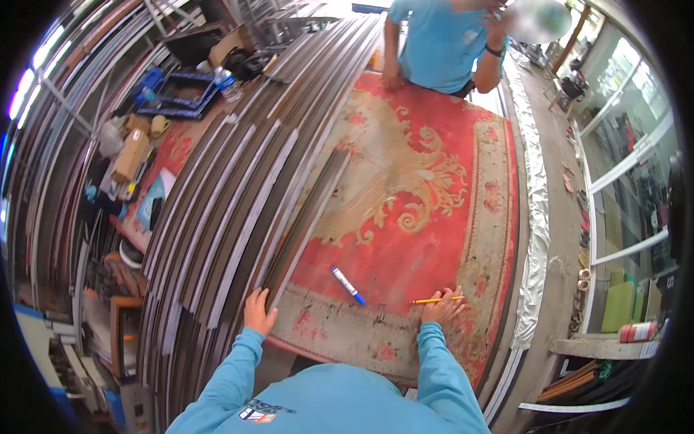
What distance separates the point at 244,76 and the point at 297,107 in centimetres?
42.8

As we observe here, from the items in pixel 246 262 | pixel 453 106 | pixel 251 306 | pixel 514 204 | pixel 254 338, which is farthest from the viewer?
pixel 453 106

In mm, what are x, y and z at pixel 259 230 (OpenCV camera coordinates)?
(-262, 41, 643)

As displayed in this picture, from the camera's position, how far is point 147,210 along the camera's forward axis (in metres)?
0.737

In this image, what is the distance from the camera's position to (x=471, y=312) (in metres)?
0.601

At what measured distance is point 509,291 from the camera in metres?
1.218

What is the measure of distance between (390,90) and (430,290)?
2.766 ft

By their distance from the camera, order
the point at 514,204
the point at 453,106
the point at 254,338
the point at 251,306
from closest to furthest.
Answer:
the point at 254,338
the point at 251,306
the point at 514,204
the point at 453,106

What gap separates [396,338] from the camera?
0.602 metres

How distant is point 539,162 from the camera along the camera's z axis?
1.549 m

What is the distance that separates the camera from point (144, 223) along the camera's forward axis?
726 millimetres

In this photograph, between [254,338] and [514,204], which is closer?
[254,338]

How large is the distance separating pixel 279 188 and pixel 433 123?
674 millimetres

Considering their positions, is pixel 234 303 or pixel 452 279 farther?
pixel 452 279

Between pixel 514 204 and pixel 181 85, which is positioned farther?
pixel 181 85

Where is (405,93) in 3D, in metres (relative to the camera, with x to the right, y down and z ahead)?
(0.269, -0.558, 0.886)

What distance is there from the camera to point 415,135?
821mm

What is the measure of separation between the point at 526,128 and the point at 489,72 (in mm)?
1996

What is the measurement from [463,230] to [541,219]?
1.415 meters

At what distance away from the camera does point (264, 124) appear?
0.694 m

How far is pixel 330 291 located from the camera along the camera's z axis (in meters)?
0.659

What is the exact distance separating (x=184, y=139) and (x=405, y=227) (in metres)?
1.104

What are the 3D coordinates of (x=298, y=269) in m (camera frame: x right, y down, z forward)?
(-0.151, 0.167, 0.685)
